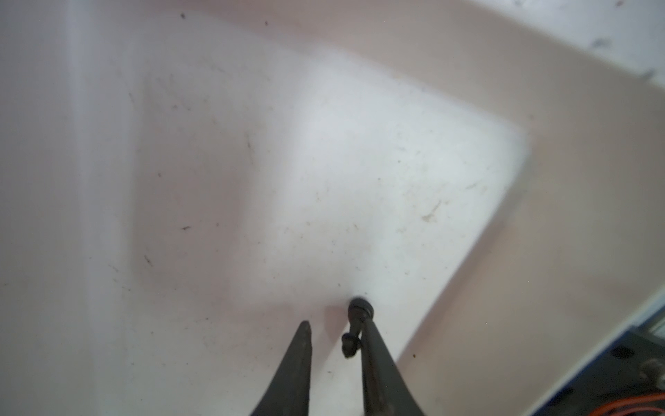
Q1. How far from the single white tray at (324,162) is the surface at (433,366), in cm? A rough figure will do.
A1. ~10 cm

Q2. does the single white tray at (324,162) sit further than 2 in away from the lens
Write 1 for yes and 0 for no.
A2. 1

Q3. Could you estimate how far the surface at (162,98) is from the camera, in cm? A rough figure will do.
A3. ~8 cm

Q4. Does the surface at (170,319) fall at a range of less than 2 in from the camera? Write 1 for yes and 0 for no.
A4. 0

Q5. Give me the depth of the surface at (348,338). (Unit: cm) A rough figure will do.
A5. ~9 cm

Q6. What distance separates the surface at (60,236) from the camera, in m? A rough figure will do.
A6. ~0.10 m

